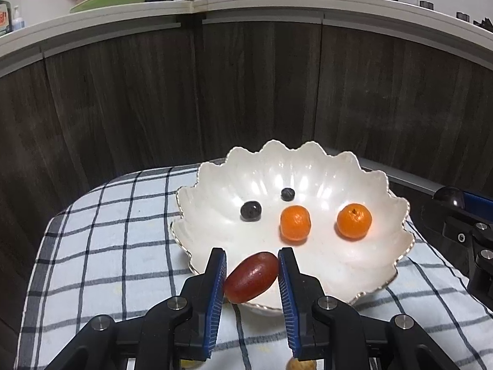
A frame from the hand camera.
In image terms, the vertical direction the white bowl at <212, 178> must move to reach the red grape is down.
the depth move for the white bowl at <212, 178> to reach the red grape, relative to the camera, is closer
